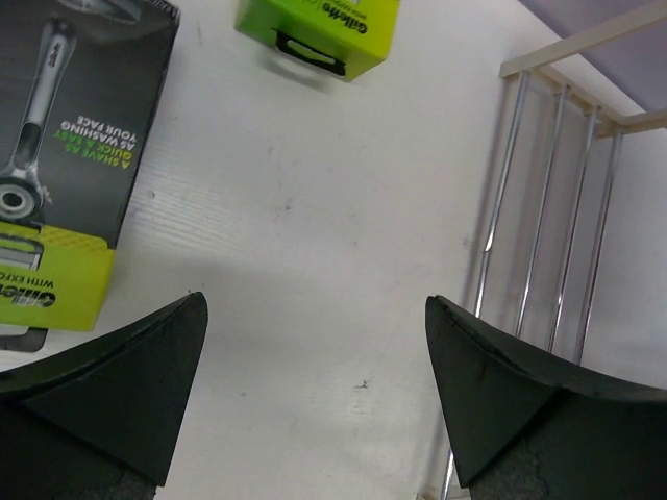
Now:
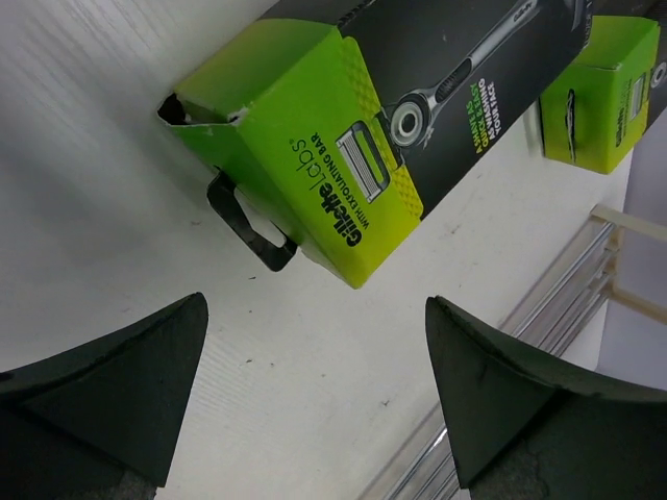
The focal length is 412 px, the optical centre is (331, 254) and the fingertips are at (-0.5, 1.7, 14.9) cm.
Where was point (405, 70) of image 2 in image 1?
out of view
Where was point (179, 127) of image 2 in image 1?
out of view
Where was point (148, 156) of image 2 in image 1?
out of view
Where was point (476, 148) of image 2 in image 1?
[120, 165]
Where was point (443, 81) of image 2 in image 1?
[15, 154]
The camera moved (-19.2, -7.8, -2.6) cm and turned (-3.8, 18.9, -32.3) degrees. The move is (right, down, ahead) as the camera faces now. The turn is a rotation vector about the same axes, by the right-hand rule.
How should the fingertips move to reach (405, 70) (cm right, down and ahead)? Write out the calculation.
In image 1: out of view, so can't triangulate
Estimated depth ≈ 14.6 cm
Right of the camera = (x - centre x) * depth / focal length = (405 - 331) * 14.6 / 412 = 2.6 cm
Down from the camera = (y - centre y) * depth / focal length = (70 - 254) * 14.6 / 412 = -6.5 cm
Offset = (right, down, depth) - fingertips = (2.6, -6.5, 14.6) - (-0.5, 1.7, 14.9) = (3.1, -8.2, -0.3) cm
Between the fingers? no
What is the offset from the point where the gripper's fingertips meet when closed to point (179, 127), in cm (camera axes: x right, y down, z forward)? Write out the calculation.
In image 1: out of view, so can't triangulate
Estimated depth ≈ 13.4 cm
Right of the camera = (x - centre x) * depth / focal length = (179 - 331) * 13.4 / 412 = -4.9 cm
Down from the camera = (y - centre y) * depth / focal length = (127 - 254) * 13.4 / 412 = -4.1 cm
Offset = (right, down, depth) - fingertips = (-4.9, -4.1, 13.4) - (-0.5, 1.7, 14.9) = (-4.4, -5.8, -1.5) cm
Between the fingers? no
